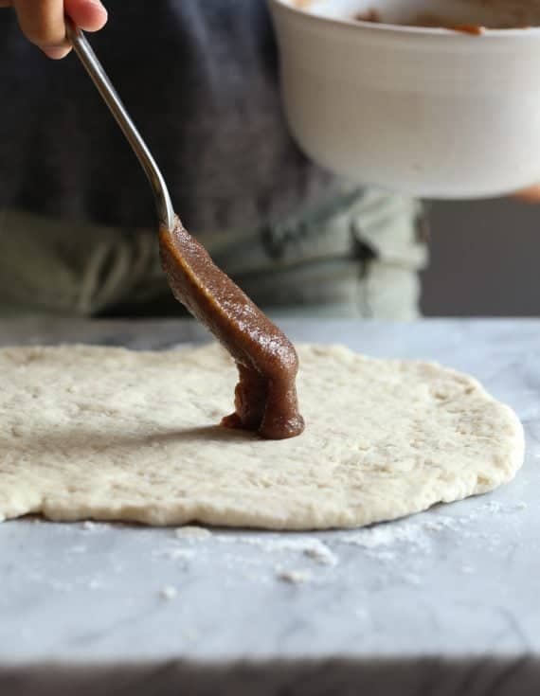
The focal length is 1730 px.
Question: dist the spot at pixel column 381, row 144 to the metal spoon at column 124, row 122?
Answer: 5.5 inches

Question: dist the spot at pixel column 411, row 96 to the spot at pixel column 348, row 470?
Answer: 7.1 inches

Question: quick q: the spot at pixel column 244, row 183 farther from cam than the spot at pixel column 348, row 470? Return a boolean.
Answer: true

Question: Quick one: depth of the metal spoon at column 124, row 122?
Answer: 27.8 inches

Question: Please tell me the depth of the spot at pixel column 381, row 144 as seen from the camera.
Answer: 31.2 inches

Question: How far away does the spot at pixel column 411, row 96 sit from the point where this was shot?
Answer: 30.4 inches

